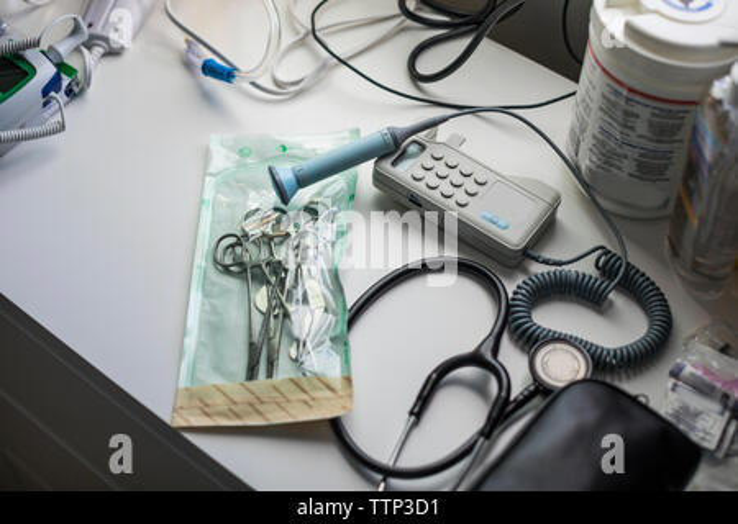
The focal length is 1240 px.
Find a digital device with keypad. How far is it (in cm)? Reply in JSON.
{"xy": [469, 195], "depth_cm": 93.4}
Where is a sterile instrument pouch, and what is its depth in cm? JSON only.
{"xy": [268, 290], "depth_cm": 91.1}
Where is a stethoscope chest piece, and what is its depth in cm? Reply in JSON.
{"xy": [558, 364], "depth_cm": 85.6}
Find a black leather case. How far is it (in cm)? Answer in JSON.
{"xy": [589, 446], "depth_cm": 80.0}
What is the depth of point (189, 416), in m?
0.848
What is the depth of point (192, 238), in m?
0.948
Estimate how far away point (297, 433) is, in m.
0.843
